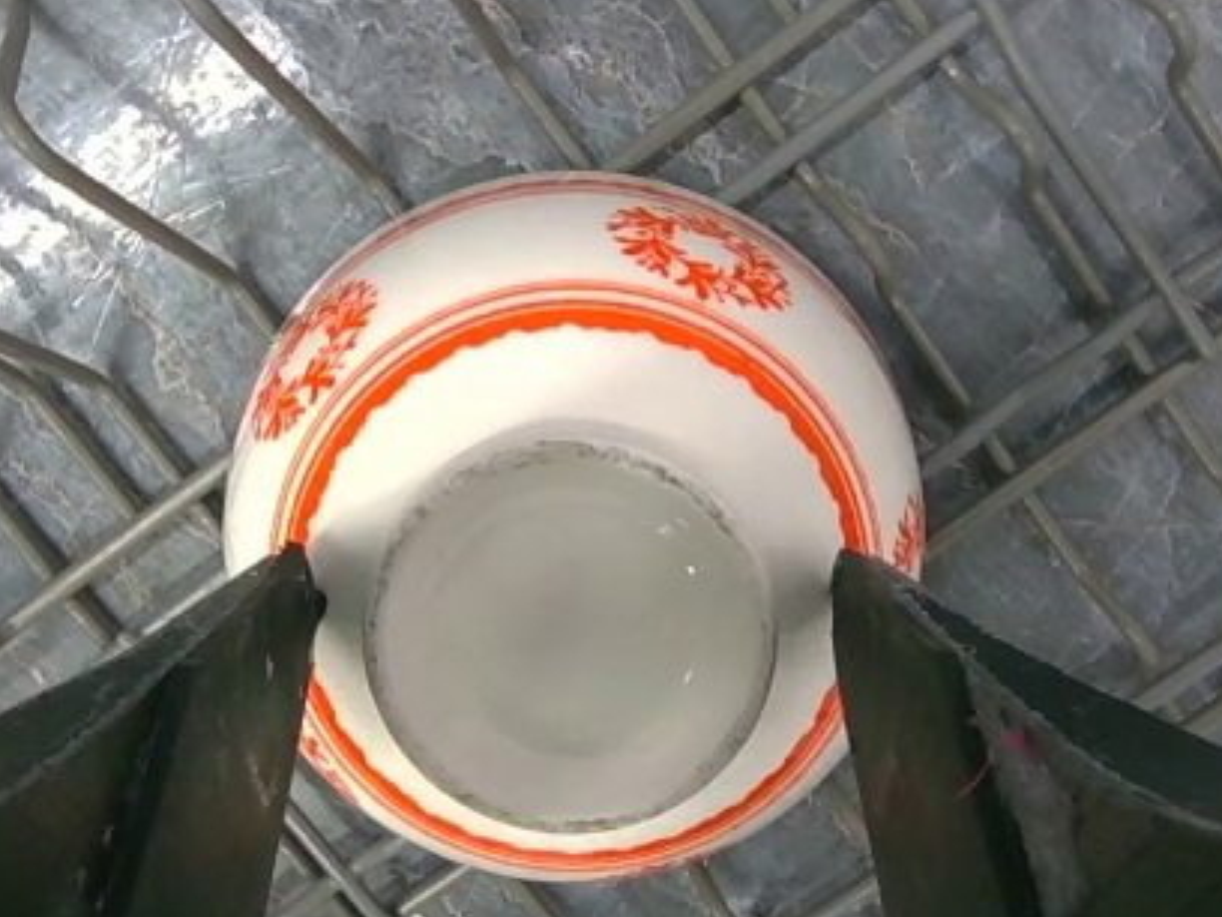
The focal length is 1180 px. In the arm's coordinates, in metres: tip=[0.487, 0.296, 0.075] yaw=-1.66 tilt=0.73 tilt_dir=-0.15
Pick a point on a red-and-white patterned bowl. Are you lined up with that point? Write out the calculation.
Red-and-white patterned bowl: at (570, 430)
Spot straight below the gripper: (572, 588)
Gap right in the picture ≈ 0.000 m
Gap up in the picture ≈ 0.021 m
Picture right, in the arm's axes = (cos(yaw), sin(yaw)) = (cos(-1.66), sin(-1.66)) = (-0.089, -0.996)
Picture up, in the arm's axes = (-sin(yaw), cos(yaw)) = (0.996, -0.089)
Move = gap right × picture right + gap up × picture up = 0.000 × (-0.089, -0.996) + 0.021 × (0.996, -0.089) = (0.021, -0.002) m
Target = tip + move = (0.487, 0.296) + (0.021, -0.002) = (0.508, 0.294) m
Distance to move = √(0.021² + (-0.002)²) = 0.021 m
Lined up (within 0.02 m)? 0.021 ≥ 0.02, so no
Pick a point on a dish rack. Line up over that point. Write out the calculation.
Dish rack: at (1115, 31)
Spot straight below the gripper: (572, 588)
Gap right in the picture ≈ 0.094 m
Gap up in the picture ≈ 0.079 m
Picture right, in the arm's axes = (cos(yaw), sin(yaw)) = (cos(-1.66), sin(-1.66)) = (-0.089, -0.996)
Picture up, in the arm's axes = (-sin(yaw), cos(yaw)) = (0.996, -0.089)
Move = gap right × picture right + gap up × picture up = 0.094 × (-0.089, -0.996) + 0.079 × (0.996, -0.089) = (0.070, -0.101) m
Target = tip + move = (0.487, 0.296) + (0.070, -0.101) = (0.557, 0.195) m
Distance to move = √(0.070² + (-0.101)²) = 0.123 m
Lined up before the move (within 0.02 m)? 0.123 ≥ 0.02, so no
